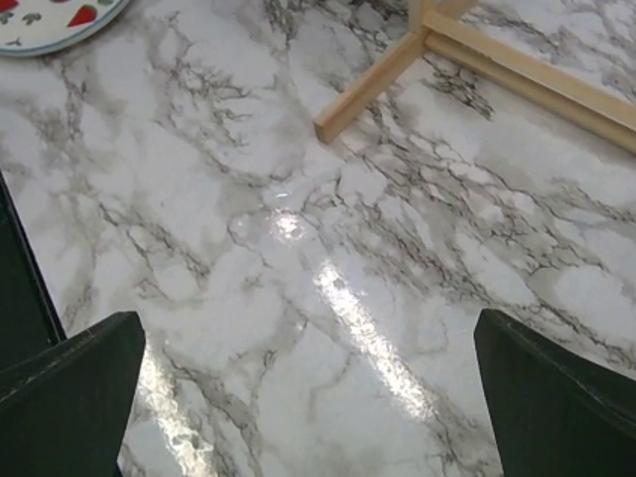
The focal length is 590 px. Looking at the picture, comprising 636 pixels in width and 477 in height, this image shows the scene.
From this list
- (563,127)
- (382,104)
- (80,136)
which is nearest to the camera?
(563,127)

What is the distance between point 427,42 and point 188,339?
0.32 meters

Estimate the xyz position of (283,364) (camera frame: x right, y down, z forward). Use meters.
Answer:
(-0.024, 0.088, 0.412)

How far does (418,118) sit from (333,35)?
13.0 centimetres

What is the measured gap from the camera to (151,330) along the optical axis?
44.2 cm

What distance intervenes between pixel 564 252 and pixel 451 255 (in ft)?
0.26

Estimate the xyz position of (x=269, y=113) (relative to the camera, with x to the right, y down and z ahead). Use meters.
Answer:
(-0.042, -0.110, 0.525)

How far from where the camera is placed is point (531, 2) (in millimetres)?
541

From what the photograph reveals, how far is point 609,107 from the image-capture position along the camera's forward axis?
0.43 m

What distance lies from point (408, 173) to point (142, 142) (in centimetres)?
24.0

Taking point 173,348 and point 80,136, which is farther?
point 80,136

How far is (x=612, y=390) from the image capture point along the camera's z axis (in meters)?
0.09

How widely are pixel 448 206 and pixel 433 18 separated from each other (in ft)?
0.54

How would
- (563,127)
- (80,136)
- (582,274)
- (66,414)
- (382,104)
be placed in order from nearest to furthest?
(66,414) < (582,274) < (563,127) < (382,104) < (80,136)

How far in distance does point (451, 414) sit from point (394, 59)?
11.68 inches

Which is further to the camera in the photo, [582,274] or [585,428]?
[582,274]

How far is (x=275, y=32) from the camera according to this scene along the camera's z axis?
573 millimetres

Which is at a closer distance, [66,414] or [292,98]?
[66,414]

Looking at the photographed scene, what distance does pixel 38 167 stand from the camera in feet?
1.76

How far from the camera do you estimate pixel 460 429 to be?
14.68 inches

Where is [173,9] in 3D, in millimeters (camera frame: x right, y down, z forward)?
(-149, -236, 612)

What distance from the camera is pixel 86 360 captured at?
0.12 meters

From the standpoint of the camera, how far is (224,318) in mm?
437
